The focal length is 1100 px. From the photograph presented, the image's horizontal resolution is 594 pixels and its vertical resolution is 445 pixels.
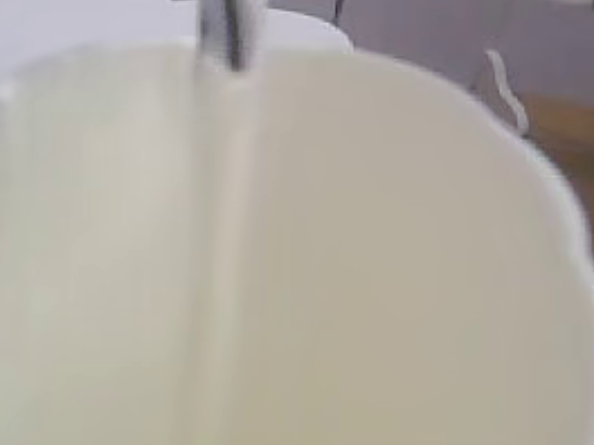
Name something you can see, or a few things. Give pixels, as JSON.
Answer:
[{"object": "thin clear water stream", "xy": [232, 140]}]

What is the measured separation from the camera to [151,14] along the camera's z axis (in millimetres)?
514

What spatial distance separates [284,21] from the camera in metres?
0.529

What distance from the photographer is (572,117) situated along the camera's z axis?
7.294 feet

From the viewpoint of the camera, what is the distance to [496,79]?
209.0cm

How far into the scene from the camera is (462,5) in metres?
1.964
